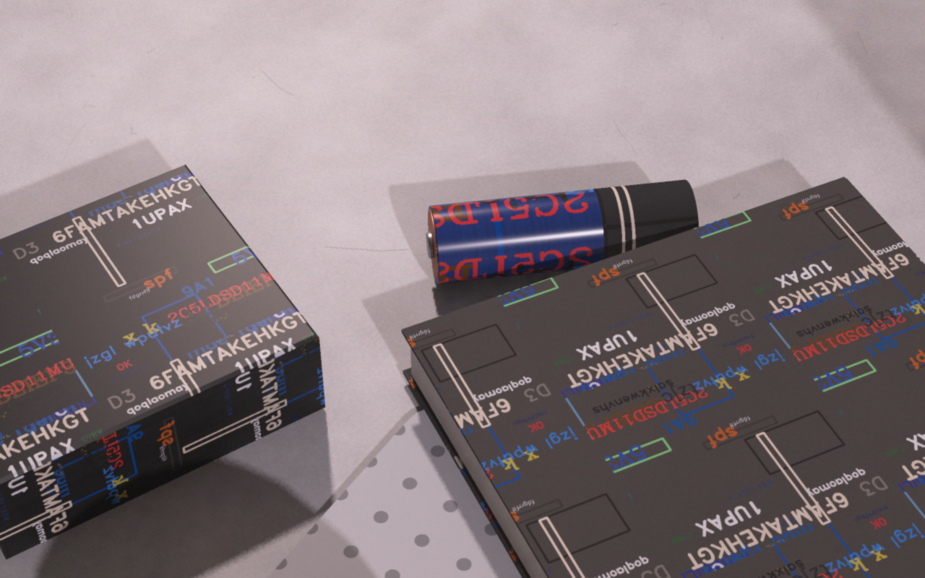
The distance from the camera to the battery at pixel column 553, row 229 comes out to 0.44 metres.
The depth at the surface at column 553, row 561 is 0.37 metres.
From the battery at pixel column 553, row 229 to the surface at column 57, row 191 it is 0.14 metres.
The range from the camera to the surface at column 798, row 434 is 0.40 metres.
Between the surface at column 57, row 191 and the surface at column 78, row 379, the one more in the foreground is the surface at column 78, row 379.
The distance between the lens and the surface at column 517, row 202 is 0.45 metres.
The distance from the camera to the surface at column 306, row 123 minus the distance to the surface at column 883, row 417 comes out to 0.10 metres.
